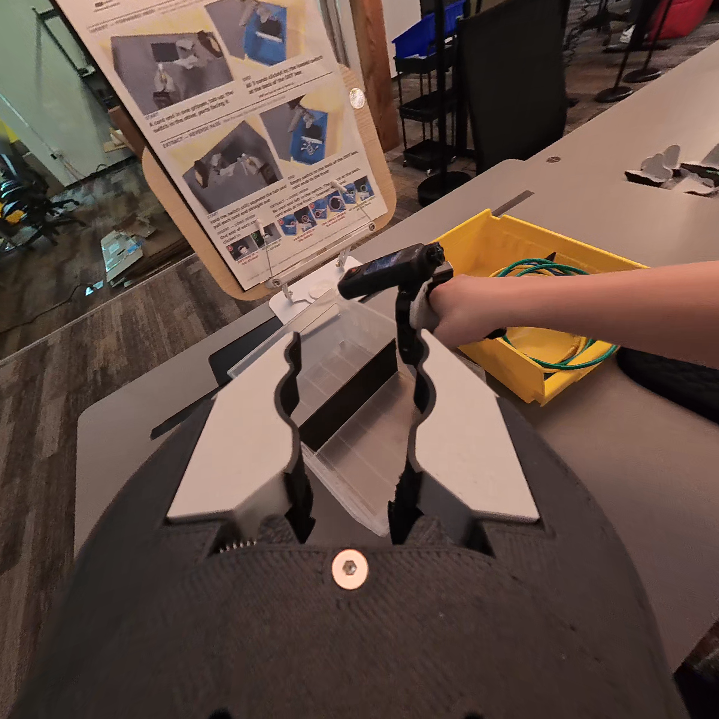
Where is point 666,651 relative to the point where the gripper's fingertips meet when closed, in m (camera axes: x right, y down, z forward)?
(0.264, 0.265, 0.106)

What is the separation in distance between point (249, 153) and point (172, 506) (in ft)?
1.622

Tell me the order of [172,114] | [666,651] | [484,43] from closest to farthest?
1. [666,651]
2. [172,114]
3. [484,43]

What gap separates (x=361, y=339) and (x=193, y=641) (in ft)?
1.609

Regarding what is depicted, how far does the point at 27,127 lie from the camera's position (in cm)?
468.9

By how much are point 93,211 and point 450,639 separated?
5.902 m

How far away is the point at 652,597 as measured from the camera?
279 millimetres

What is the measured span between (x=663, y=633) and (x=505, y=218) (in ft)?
1.777

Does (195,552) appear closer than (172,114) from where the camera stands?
Yes

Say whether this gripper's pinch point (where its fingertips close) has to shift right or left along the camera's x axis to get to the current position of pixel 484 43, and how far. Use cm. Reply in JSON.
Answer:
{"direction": "right", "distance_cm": 33.8}

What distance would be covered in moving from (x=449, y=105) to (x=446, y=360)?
9.296 feet

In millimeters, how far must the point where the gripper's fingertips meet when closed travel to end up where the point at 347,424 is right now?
327

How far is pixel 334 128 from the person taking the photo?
1.505ft

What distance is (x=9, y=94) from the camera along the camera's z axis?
4405 millimetres

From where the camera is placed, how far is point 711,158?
64.6cm

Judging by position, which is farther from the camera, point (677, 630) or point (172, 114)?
point (172, 114)

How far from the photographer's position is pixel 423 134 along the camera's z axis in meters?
2.632

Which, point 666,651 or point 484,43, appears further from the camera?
point 484,43

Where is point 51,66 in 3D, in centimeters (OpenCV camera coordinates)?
(-451.6, -429.6, 442.8)

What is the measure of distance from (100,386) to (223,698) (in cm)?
234.0

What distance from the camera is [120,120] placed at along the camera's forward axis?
1914 mm

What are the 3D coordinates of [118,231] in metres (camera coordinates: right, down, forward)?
(-2.291, -1.217, 2.863)

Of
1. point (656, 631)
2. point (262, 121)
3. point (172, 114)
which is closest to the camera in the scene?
point (656, 631)

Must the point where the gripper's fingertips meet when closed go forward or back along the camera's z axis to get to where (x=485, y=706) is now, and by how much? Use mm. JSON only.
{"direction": "back", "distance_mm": 115}

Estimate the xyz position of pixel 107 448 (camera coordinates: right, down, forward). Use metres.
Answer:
(-0.448, 0.159, 0.536)

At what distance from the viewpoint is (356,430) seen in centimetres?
44.9

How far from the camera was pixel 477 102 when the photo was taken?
0.870 meters
